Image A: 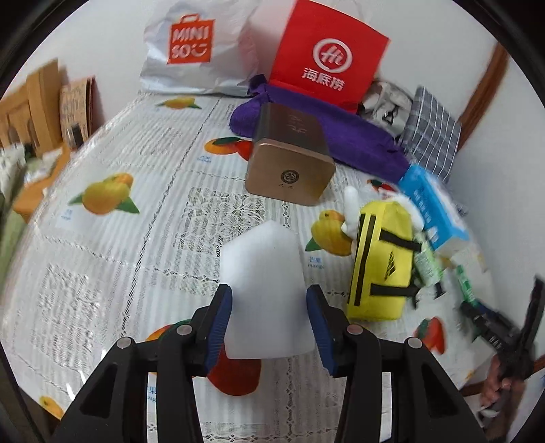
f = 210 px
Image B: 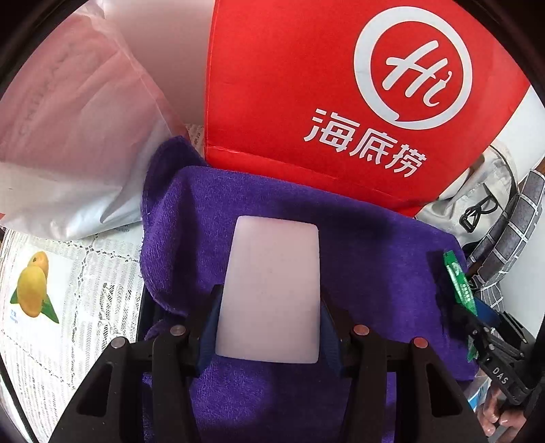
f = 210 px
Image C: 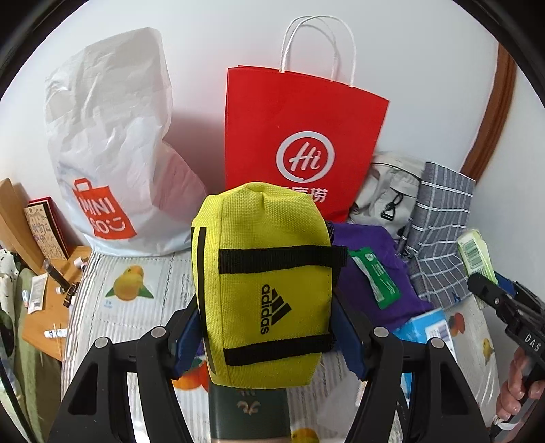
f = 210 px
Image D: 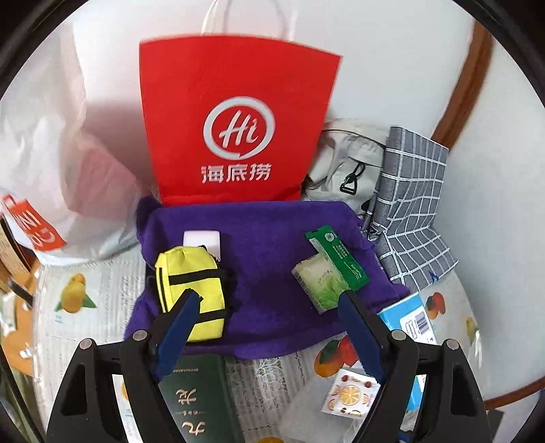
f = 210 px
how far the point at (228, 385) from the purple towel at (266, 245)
about 0.207 metres
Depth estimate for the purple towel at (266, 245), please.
about 0.317 metres
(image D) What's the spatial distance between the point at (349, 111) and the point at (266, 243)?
about 0.321 metres
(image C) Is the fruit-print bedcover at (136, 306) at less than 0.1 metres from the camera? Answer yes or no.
no
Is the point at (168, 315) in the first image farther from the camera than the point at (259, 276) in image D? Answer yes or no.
no
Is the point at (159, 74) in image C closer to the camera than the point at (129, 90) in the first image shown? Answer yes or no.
yes
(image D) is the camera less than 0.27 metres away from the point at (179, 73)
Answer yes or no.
yes
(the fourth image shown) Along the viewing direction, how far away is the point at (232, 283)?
about 0.270 metres
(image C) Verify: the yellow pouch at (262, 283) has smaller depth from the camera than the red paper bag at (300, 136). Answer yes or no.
yes
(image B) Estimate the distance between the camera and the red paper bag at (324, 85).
about 0.089 metres
